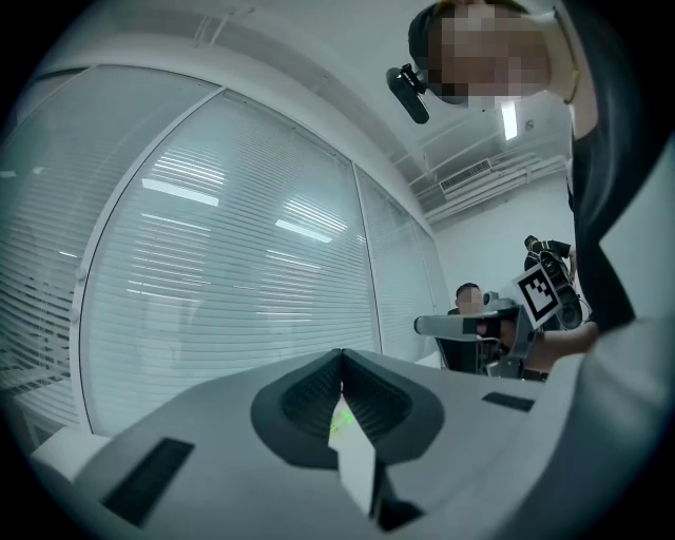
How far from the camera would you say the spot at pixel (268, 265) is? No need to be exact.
In camera coordinates, the spot at pixel (268, 265) has a depth of 0.53 m.
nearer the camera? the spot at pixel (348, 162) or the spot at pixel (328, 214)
Of the two, the spot at pixel (348, 162) and the spot at pixel (328, 214), the one nearest the camera is the spot at pixel (328, 214).
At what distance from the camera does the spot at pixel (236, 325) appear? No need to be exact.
Measured from the camera, the spot at pixel (236, 325) is 0.40 m away.
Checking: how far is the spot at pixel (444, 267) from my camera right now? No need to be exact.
From the viewpoint of this photo, the spot at pixel (444, 267) is 2.49 m away.
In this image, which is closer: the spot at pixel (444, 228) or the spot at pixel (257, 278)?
Weighing the spot at pixel (444, 228) against the spot at pixel (257, 278) for camera distance, the nearer is the spot at pixel (257, 278).
